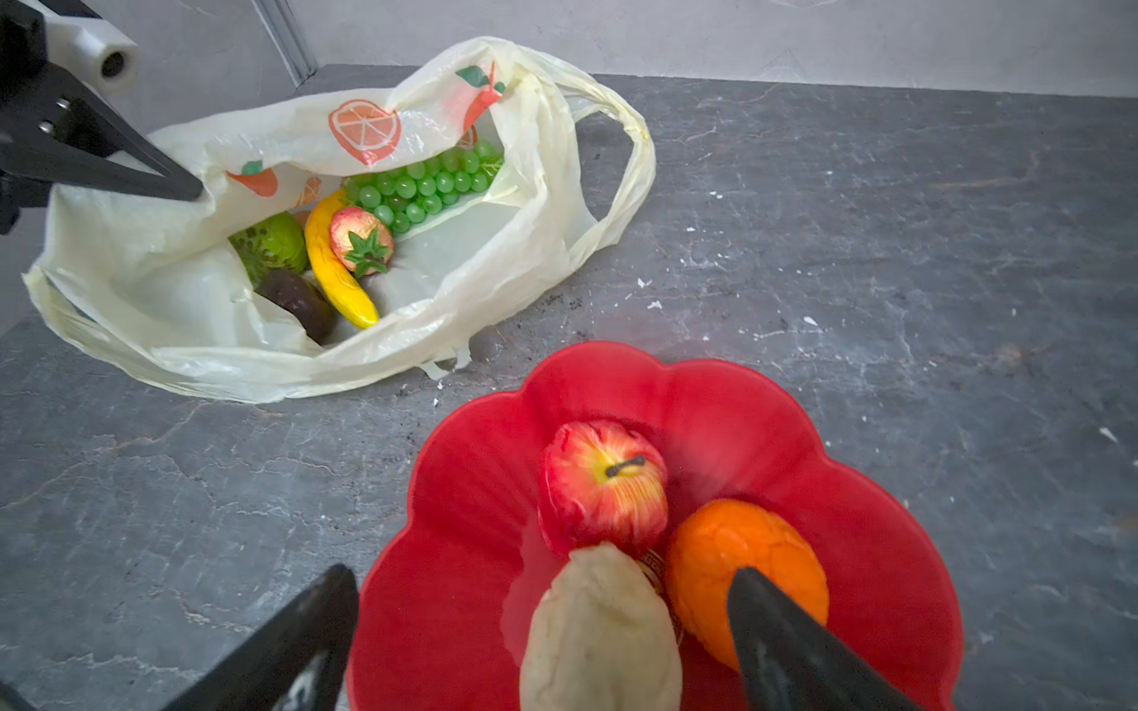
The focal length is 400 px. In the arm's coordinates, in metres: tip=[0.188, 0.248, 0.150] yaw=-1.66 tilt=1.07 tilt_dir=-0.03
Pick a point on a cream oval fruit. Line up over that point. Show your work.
Cream oval fruit: pixel (601, 628)
Spot straight below the gripper: (564, 609)
Error right in the picture ≈ 0.015 m
Error up in the picture ≈ -0.006 m
Picture right, in the arm's axes = (cos(yaw), sin(yaw)) = (cos(-1.66), sin(-1.66)) = (-0.089, -0.996)
Picture up, in the arm's axes = (-sin(yaw), cos(yaw)) = (0.996, -0.089)
Move = error right × picture right + error up × picture up = 0.015 × (-0.089, -0.996) + (-0.006) × (0.996, -0.089) = (-0.007, -0.014) m
Goal = tip + move = (0.188, 0.248) + (-0.007, -0.014) = (0.181, 0.234) m
Length of the move = √((-0.007)² + (-0.014)²) = 0.016 m
Lined up before the move (within 0.02 m)? 0.016 < 0.02, so yes
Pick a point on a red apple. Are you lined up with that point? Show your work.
Red apple: pixel (607, 486)
Spot straight below the gripper: (564, 609)
Error right in the picture ≈ 0.021 m
Error up in the picture ≈ 0.046 m
Picture right, in the arm's axes = (cos(yaw), sin(yaw)) = (cos(-1.66), sin(-1.66)) = (-0.089, -0.996)
Picture up, in the arm's axes = (-sin(yaw), cos(yaw)) = (0.996, -0.089)
Move = error right × picture right + error up × picture up = 0.021 × (-0.089, -0.996) + 0.046 × (0.996, -0.089) = (0.044, -0.025) m
Goal = tip + move = (0.188, 0.248) + (0.044, -0.025) = (0.232, 0.223) m
Length of the move = √(0.044² + (-0.025)²) = 0.051 m
Lined up (within 0.02 m)? 0.051 ≥ 0.02, so no
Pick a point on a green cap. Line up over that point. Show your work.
Green cap: pixel (369, 252)
Spot straight below the gripper: (564, 609)
Error right in the picture ≈ -0.161 m
Error up in the picture ≈ 0.255 m
Picture right, in the arm's axes = (cos(yaw), sin(yaw)) = (cos(-1.66), sin(-1.66)) = (-0.089, -0.996)
Picture up, in the arm's axes = (-sin(yaw), cos(yaw)) = (0.996, -0.089)
Move = error right × picture right + error up × picture up = -0.161 × (-0.089, -0.996) + 0.255 × (0.996, -0.089) = (0.268, 0.138) m
Goal = tip + move = (0.188, 0.248) + (0.268, 0.138) = (0.456, 0.386) m
Length of the move = √(0.268² + 0.138²) = 0.301 m
Lined up before the move (within 0.02 m)? 0.301 ≥ 0.02, so no
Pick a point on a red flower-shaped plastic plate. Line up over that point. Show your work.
Red flower-shaped plastic plate: pixel (831, 492)
Spot straight below the gripper: (564, 609)
Error right in the picture ≈ 0.131 m
Error up in the picture ≈ 0.046 m
Picture right, in the arm's axes = (cos(yaw), sin(yaw)) = (cos(-1.66), sin(-1.66)) = (-0.089, -0.996)
Picture up, in the arm's axes = (-sin(yaw), cos(yaw)) = (0.996, -0.089)
Move = error right × picture right + error up × picture up = 0.131 × (-0.089, -0.996) + 0.046 × (0.996, -0.089) = (0.034, -0.135) m
Goal = tip + move = (0.188, 0.248) + (0.034, -0.135) = (0.222, 0.113) m
Length of the move = √(0.034² + (-0.135)²) = 0.139 m
Lined up before the move (within 0.02 m)? 0.139 ≥ 0.02, so no
